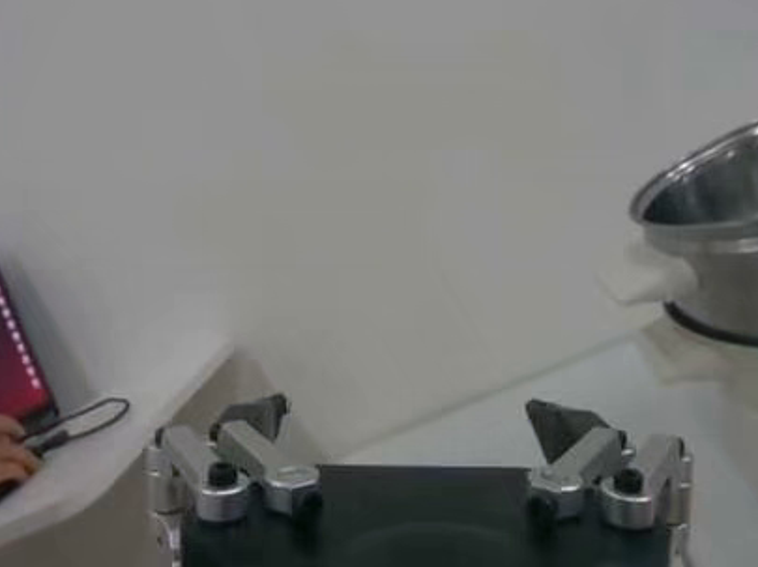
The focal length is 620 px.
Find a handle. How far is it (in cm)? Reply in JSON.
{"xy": [646, 274], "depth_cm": 38.1}
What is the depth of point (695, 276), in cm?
35.9
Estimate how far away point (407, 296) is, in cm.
77.7
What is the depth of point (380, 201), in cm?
75.6
